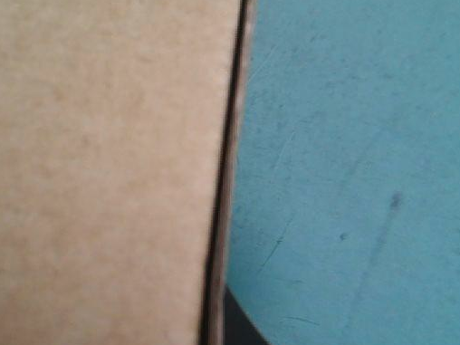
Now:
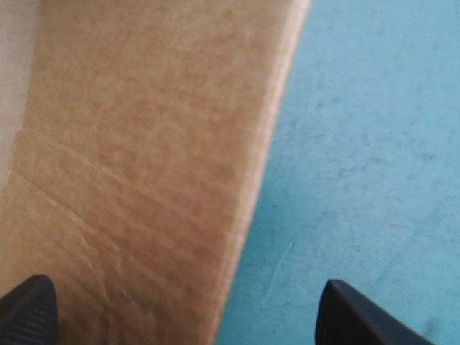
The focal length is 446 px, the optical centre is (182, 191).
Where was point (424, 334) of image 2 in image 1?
[391, 205]
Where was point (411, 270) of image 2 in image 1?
[379, 156]
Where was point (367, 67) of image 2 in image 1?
[344, 16]
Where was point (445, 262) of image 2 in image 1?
[403, 150]
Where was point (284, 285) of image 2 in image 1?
[287, 164]
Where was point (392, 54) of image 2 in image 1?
[360, 9]
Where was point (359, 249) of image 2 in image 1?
[341, 139]
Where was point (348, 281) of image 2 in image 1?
[333, 162]
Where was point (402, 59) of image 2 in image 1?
[367, 12]
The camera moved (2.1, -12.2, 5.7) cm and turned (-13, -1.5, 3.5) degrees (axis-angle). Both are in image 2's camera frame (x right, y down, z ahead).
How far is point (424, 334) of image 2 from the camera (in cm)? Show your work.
Same point in image 1: (391, 205)
Lens distortion: small
Without the rotation = (391, 205) rotated by (13, 1.5, -3.5) degrees = (408, 88)
Shift in y = 88 - 334 = -246 px
Pixels from centre = 88 - 191 = -103 px
Depth = (focal length · move down - pixels from centre · move ahead) / shift = (446 · (-12.2) - (-103) · 5.7) / (-246) = (-5441.2 - (-587.1)) / (-246) = -4854.1 / (-246) = 19.7 cm
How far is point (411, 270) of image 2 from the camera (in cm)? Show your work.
Same point in image 1: (379, 156)
Lens distortion: small
Without the rotation = (379, 156) rotated by (13, 1.5, -3.5) degrees = (397, 36)
Shift in y = 36 - 270 = -234 px
Pixels from centre = 36 - 191 = -155 px
Depth = (focal length · move down - pixels from centre · move ahead) / shift = (446 · (-12.2) - (-155) · 5.7) / (-234) = (-5441.2 - (-883.5)) / (-234) = -4557.7 / (-234) = 19.5 cm
